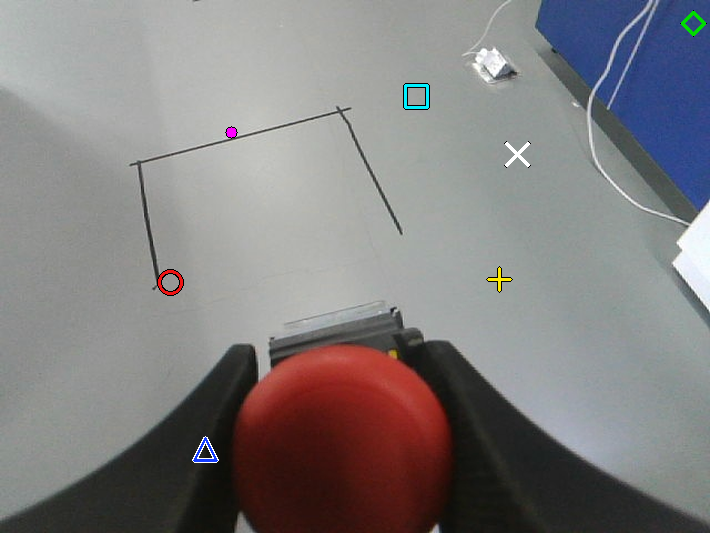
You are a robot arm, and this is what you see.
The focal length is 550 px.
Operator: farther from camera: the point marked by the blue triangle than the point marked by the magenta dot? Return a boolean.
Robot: False
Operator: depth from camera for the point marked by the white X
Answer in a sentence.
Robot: The point marked by the white X appears at a camera distance of 1.56 m.
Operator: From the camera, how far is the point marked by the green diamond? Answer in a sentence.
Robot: From where the picture was taken, the point marked by the green diamond is about 1.17 m away.
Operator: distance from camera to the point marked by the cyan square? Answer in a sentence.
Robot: Seen from the camera, the point marked by the cyan square lies at a depth of 1.72 m.
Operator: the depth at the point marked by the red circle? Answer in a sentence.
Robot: The distance from the camera to the point marked by the red circle is 1.39 m.
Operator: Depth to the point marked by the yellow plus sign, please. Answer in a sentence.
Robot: The camera sees the point marked by the yellow plus sign at a depth of 1.34 m.
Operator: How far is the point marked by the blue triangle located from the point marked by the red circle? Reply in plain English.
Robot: Straight-line distance, the point marked by the blue triangle to the point marked by the red circle: 1.38 m.
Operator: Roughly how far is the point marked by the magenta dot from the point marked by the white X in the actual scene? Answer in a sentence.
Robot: The direct distance between the point marked by the magenta dot and the point marked by the white X works out to 0.85 m.
